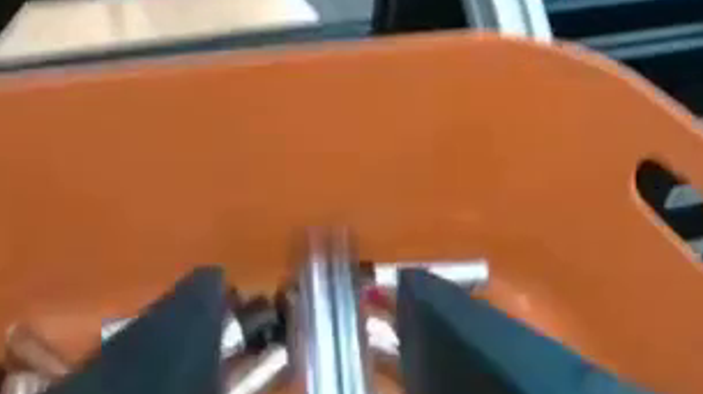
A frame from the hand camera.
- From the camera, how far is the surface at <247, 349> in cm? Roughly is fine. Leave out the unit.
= 21
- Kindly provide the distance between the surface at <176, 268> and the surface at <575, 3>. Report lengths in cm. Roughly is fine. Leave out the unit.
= 27
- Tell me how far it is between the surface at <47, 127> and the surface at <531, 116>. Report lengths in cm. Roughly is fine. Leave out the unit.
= 13
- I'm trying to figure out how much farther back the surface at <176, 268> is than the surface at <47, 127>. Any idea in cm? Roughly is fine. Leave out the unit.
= 4
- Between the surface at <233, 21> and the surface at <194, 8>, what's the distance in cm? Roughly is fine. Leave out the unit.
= 3
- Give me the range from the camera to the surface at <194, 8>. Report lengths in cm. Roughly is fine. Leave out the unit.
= 42
